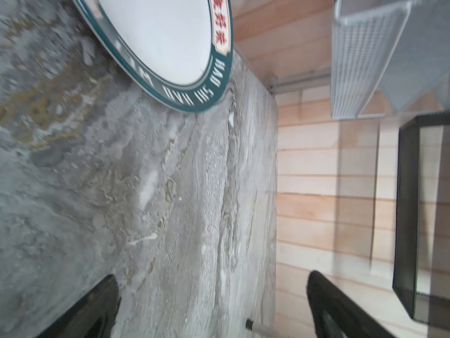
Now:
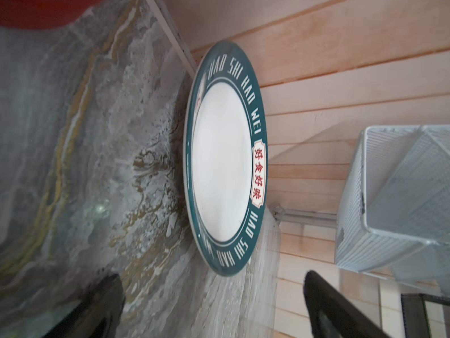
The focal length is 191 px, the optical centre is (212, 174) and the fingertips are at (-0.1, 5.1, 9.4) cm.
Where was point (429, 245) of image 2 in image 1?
[412, 10]
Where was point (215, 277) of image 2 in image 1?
[182, 127]
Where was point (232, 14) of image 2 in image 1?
out of view
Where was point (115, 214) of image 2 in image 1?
out of view
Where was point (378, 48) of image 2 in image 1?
out of view
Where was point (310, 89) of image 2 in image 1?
out of view
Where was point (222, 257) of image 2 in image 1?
[173, 94]
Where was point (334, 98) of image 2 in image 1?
out of view
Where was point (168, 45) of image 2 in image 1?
out of view
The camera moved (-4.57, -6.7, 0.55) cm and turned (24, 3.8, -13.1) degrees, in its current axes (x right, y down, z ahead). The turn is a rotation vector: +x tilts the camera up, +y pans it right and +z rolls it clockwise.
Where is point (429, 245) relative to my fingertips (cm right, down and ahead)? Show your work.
Match in image 1: (412, 10)
Lens distortion: small, but non-square pixels can throw off triangulation
Depth by eye ≈ 17.2 cm
Right of the camera ≈ 19.7 cm
Down from the camera ≈ 6.0 cm
From the fingertips = (right, down, depth) - fingertips = (19.7, 6.0, 17.2) - (-0.1, 5.1, 9.4) = (19.8, 0.9, 7.8) cm
Between the fingers? no
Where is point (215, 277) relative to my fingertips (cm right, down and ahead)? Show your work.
Match in image 1: (182, 127)
Lens distortion: small, but non-square pixels can throw off triangulation
Depth by eye ≈ 19.5 cm
Right of the camera ≈ 0.3 cm
Down from the camera ≈ 9.9 cm
From the fingertips = (right, down, depth) - fingertips = (0.3, 9.9, 19.5) - (-0.1, 5.1, 9.4) = (0.4, 4.8, 10.1) cm
Between the fingers? no
